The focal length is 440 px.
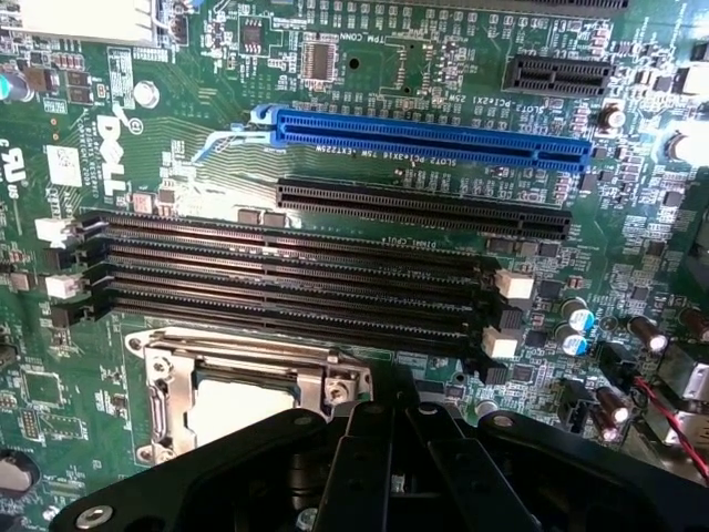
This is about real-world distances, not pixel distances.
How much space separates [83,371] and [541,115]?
0.196m

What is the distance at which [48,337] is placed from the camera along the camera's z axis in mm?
175

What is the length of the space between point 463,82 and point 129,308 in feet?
0.453

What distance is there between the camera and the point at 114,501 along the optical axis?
0.075m

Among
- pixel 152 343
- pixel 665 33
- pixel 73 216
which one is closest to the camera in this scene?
pixel 665 33

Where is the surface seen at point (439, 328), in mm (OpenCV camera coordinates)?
(29, 20, 150)

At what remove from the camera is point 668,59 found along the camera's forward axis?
120 mm

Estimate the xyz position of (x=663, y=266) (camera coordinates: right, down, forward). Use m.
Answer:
(0.100, -0.001, 0.139)

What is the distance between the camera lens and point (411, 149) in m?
0.125

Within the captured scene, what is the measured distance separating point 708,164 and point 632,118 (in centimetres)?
2.7

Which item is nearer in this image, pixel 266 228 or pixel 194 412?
pixel 266 228

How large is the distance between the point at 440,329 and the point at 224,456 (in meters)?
0.084

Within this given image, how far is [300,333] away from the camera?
0.514 feet

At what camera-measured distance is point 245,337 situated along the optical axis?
16.2 cm

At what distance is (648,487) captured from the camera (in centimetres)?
7.8

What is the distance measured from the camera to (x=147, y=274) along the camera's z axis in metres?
0.156

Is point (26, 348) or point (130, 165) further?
point (26, 348)

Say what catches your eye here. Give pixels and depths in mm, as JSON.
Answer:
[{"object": "socket", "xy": [167, 382], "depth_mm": 169}, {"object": "green motherboard", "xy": [366, 65], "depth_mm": 129}, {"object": "cpu", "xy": [235, 406], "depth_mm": 167}]
